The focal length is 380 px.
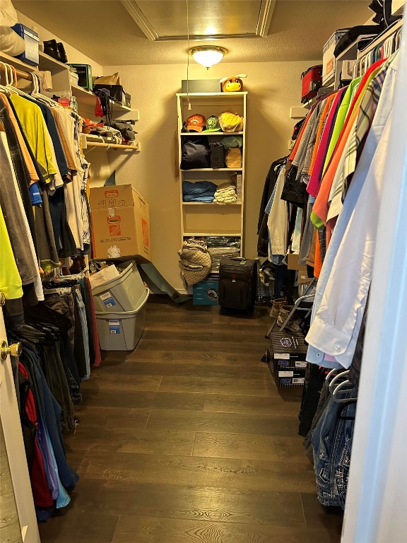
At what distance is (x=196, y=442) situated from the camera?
6.78 ft

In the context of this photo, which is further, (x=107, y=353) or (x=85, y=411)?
(x=107, y=353)

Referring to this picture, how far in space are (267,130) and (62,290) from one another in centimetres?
281

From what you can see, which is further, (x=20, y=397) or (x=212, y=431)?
(x=212, y=431)

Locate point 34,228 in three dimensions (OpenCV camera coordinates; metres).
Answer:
(-0.71, -0.18, 1.59)

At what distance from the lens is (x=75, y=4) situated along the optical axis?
2.38 meters

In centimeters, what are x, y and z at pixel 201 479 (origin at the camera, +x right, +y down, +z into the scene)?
(-1, 100, 182)

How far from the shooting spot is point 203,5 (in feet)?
7.86

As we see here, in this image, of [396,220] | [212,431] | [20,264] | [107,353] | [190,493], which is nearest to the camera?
[396,220]

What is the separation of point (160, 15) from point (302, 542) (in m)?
3.08

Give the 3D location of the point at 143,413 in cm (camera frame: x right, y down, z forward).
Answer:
(-37, 87, 231)

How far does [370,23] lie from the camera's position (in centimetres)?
270

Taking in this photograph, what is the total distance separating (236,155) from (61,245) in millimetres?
2362

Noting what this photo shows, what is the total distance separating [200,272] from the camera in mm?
3896

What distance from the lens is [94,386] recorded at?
2596 millimetres

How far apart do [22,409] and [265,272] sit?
285 cm

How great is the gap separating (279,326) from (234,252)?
1.28 metres

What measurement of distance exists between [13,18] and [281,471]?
250 cm

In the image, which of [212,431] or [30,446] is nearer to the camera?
[30,446]

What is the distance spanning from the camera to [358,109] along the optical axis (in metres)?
1.01

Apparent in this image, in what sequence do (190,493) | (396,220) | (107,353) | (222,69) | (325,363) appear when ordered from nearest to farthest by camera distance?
(396,220), (325,363), (190,493), (107,353), (222,69)

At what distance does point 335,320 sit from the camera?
1005 mm

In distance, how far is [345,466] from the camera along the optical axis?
1.49m
